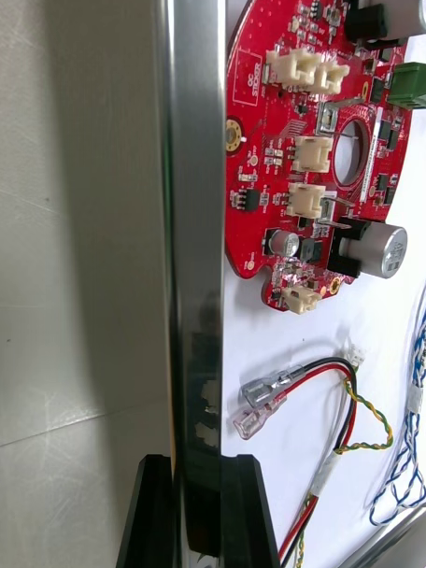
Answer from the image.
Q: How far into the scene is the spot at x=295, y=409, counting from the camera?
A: 16.0 cm.
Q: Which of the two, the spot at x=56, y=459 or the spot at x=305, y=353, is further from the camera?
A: The spot at x=305, y=353.
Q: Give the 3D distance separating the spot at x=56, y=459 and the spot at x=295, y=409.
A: 9.7 cm.
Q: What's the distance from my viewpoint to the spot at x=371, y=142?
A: 11.5 cm.
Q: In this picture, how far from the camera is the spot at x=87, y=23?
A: 8.0 cm.
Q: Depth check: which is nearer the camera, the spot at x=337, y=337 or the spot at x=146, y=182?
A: The spot at x=146, y=182.
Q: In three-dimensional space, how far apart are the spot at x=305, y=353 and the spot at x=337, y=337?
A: 1.8 cm.
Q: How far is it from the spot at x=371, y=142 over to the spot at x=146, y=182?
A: 7.1 cm.
